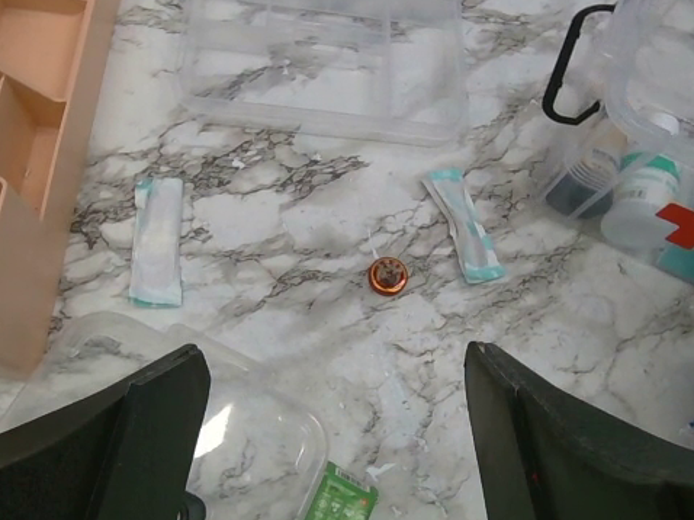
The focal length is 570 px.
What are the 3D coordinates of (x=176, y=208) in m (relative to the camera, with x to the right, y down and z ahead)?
(-0.111, -0.033, 0.376)

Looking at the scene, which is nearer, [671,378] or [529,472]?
[529,472]

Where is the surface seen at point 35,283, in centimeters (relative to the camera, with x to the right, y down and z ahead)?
(-17.2, 1.3, 31.8)

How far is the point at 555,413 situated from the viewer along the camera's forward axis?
0.09m

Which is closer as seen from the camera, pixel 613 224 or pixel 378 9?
pixel 613 224

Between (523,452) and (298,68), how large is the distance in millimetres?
387

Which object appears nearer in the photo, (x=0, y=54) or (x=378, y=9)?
(x=0, y=54)

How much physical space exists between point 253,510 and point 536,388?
26.0 centimetres

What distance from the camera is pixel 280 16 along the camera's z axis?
0.45m

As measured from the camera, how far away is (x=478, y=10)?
48.2 cm

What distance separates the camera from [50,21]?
388mm

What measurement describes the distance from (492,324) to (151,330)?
21.9 centimetres

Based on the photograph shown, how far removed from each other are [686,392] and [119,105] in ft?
1.44

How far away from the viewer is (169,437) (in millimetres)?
118

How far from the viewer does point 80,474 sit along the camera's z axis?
82 mm

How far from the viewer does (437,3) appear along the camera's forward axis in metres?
0.48

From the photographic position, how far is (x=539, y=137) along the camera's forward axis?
0.44 m
